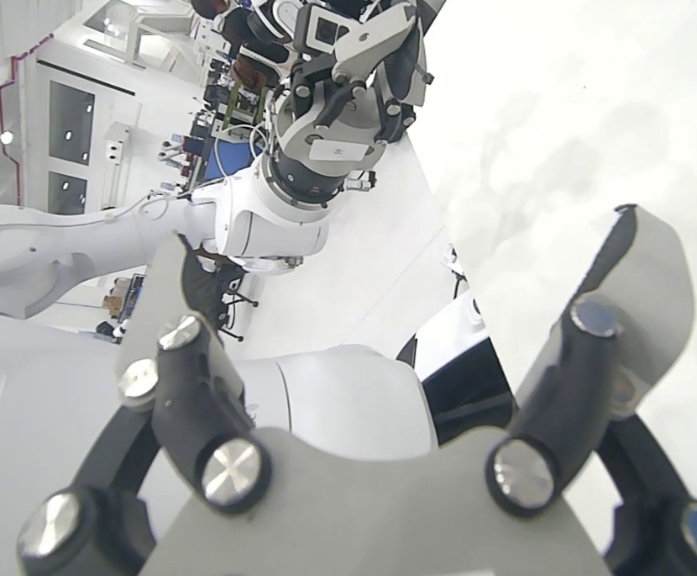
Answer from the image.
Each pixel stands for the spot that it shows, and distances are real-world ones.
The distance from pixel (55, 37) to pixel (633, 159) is 258in.
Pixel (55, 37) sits 180in from the camera.
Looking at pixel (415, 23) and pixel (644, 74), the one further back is pixel (644, 74).
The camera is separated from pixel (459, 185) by 16in.
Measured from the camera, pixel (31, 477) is 14in away.
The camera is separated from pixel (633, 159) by 9in.
